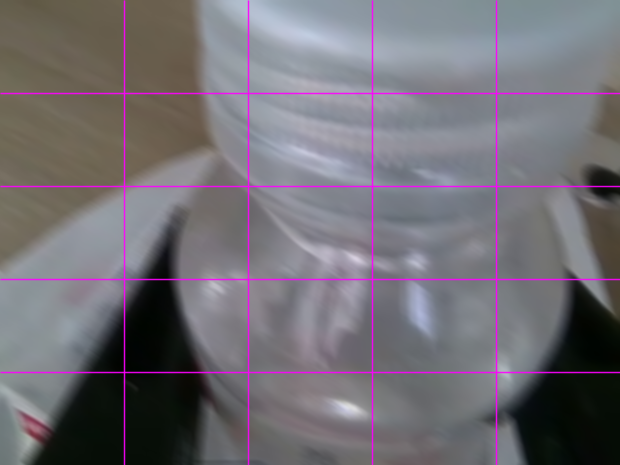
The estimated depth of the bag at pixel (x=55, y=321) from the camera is 0.205 m.
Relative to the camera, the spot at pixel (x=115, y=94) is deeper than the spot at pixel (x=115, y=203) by 0.093 m.
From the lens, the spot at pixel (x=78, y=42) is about 0.347 m away.
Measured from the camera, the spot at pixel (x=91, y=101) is 0.323 m away.
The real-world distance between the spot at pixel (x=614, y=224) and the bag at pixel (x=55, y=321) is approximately 0.308 m.
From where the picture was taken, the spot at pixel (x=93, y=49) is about 0.345 m away.
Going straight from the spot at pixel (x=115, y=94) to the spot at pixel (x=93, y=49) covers 0.045 m.
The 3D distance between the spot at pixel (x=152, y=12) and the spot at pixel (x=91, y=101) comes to 0.089 m.
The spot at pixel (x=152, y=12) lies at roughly 0.367 m from the camera.
